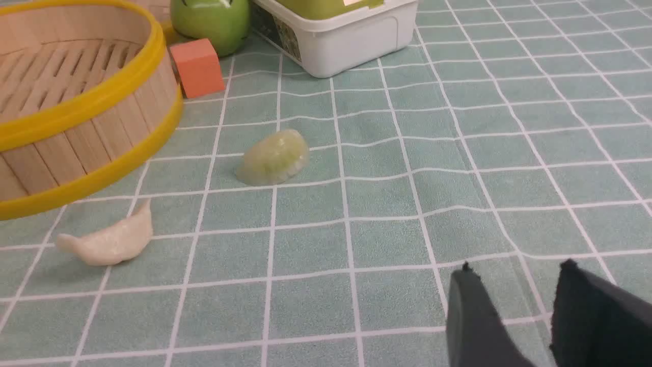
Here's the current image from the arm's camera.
Q1. I need the width of the glossy pale dumpling at 275,159. In centimeters, please.
A1. 3.2

Q2. Give me a length estimate for the glossy pale dumpling at 275,159. In centimeters, please.
A2. 5.4

